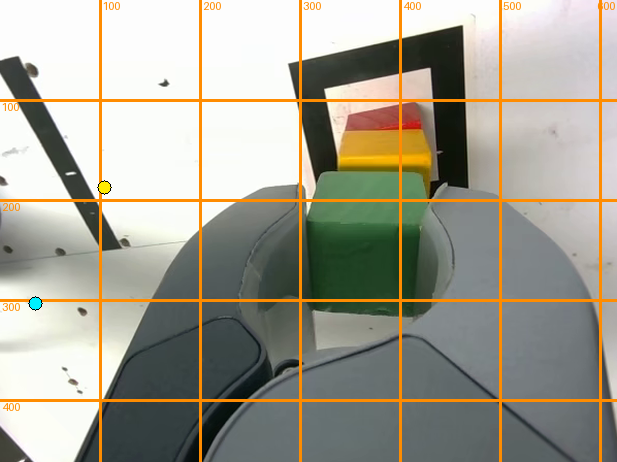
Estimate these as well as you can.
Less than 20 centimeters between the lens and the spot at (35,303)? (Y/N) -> N.
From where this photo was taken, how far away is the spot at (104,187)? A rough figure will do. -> I'd estimate 30 centimeters.
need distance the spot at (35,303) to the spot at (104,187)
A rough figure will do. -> They're about 17 centimeters apart.
